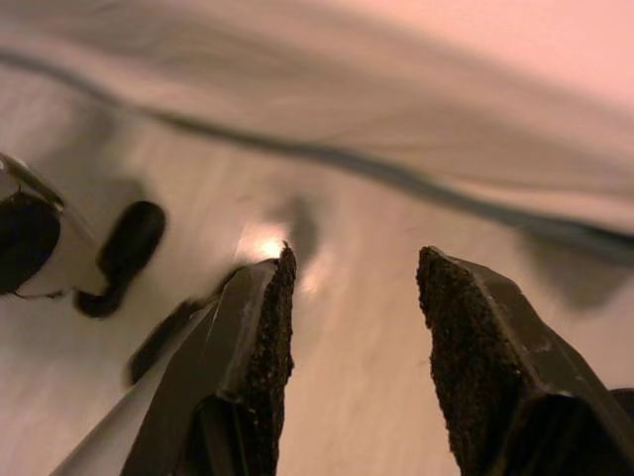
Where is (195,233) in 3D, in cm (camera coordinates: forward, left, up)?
(63.9, 19.1, 0.3)

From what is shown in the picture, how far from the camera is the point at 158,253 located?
62.8 centimetres

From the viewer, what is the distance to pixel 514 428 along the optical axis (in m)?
0.062

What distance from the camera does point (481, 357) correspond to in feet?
0.231

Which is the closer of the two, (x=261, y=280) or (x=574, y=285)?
(x=261, y=280)

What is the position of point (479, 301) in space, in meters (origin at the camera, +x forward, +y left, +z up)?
(0.072, -0.029, -0.012)

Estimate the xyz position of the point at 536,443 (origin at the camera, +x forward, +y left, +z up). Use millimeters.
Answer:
(61, -33, -31)

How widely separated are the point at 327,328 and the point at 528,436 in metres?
0.601

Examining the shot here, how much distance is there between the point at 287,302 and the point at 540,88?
0.225 m

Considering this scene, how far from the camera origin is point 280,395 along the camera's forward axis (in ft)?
0.276

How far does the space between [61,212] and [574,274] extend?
37.72 inches

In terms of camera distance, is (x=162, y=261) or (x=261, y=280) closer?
(x=261, y=280)

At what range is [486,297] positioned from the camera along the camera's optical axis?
7.0 cm

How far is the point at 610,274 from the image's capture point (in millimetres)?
886

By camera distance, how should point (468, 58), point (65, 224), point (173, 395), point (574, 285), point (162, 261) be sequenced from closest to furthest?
1. point (173, 395)
2. point (468, 58)
3. point (65, 224)
4. point (162, 261)
5. point (574, 285)

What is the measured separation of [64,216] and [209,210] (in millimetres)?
302

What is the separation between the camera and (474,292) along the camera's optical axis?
0.241 feet

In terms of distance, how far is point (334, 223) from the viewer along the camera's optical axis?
66.4cm

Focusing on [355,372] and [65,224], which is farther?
[355,372]

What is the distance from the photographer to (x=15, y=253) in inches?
11.49

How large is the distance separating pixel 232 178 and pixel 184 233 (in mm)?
117

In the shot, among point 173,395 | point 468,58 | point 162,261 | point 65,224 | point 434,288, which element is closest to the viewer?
point 173,395

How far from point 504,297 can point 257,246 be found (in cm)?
59.1
